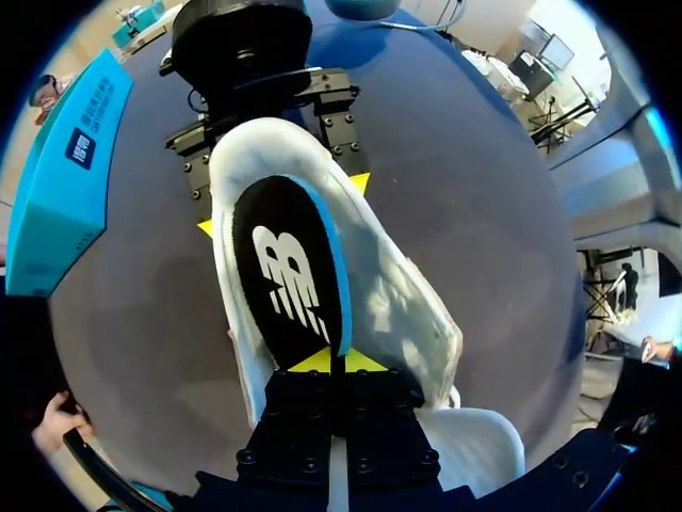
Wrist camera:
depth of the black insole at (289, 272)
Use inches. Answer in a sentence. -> From the lens, the black insole at (289, 272) is about 4.0 in away.
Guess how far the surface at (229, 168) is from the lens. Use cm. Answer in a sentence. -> The surface at (229, 168) lies at roughly 8.0 cm from the camera.
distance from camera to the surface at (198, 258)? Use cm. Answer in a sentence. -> The surface at (198, 258) sits 17.6 cm from the camera.
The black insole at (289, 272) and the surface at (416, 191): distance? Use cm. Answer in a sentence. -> Measured point to point, the black insole at (289, 272) and the surface at (416, 191) are 15.3 cm apart.
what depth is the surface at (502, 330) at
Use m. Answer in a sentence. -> From where the picture was taken, the surface at (502, 330) is about 0.190 m away.
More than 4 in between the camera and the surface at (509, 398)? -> yes
